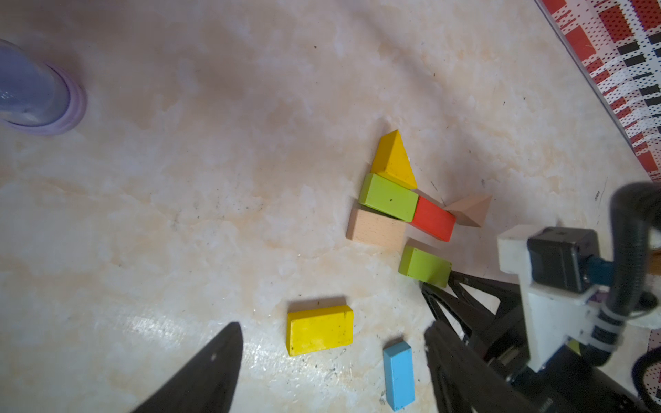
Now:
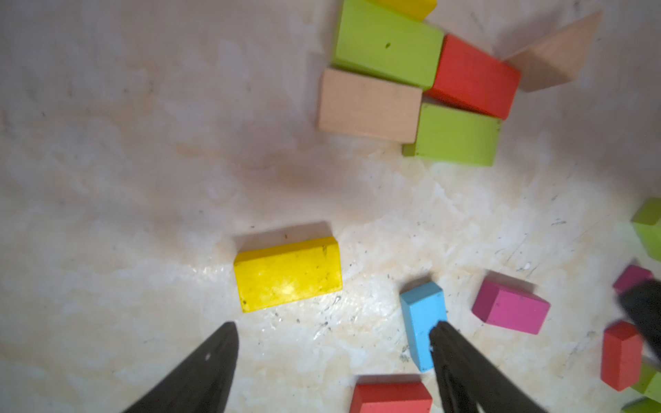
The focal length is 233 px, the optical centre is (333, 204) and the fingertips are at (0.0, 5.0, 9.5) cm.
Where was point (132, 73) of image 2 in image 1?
[253, 198]
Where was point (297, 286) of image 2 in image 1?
[325, 339]
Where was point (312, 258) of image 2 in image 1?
[337, 320]
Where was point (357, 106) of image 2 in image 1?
[372, 229]
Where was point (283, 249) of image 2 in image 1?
[320, 312]
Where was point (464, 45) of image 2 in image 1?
[428, 202]
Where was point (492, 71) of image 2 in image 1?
[441, 216]
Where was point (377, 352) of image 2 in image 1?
[364, 395]
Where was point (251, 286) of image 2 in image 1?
[298, 337]
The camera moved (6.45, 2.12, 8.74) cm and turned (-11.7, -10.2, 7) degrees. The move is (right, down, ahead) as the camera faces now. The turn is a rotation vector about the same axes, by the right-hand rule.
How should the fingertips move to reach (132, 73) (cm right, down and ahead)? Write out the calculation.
Match in image 1: (253, 198)
Lens distortion: small
Without the rotation = (253, 198) rotated by (11.7, 10.2, -7) degrees = (293, 158)
Parallax in x = 293 - 132 = 161 px
Pixels from centre = 293 - 333 = -40 px
Depth = (focal length * move right - pixels from centre * move ahead) / parallax = (233 * 6.45 - (-40) * 8.74) / 161 = (1502.85 - (-349.6)) / 161 = 1852.45 / 161 = 11.5 cm
Right of the camera ≈ -10.0 cm
Down from the camera ≈ -6.1 cm
Offset = (right, down, depth) - fingertips = (-10.0, -6.1, 11.5) - (0.0, 5.0, 9.5) = (-10.0, -11.1, 2.0) cm
Between the fingers? no
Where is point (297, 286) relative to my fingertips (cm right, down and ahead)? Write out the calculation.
Match in image 1: (325, 339)
Lens distortion: small
Without the rotation = (325, 339) rotated by (11.7, 10.2, -7) degrees = (378, 280)
Parallax in x = 378 - 297 = 81 px
Pixels from centre = 378 - 333 = 45 px
Depth = (focal length * move right - pixels from centre * move ahead) / parallax = (233 * 6.45 - 45 * 8.74) / 81 = (1502.85 - 393.3) / 81 = 1109.55 / 81 = 13.7 cm
Right of the camera ≈ -2.1 cm
Down from the camera ≈ 4.5 cm
Offset = (right, down, depth) - fingertips = (-2.1, 4.5, 13.7) - (0.0, 5.0, 9.5) = (-2.1, -0.5, 4.2) cm
Between the fingers? no
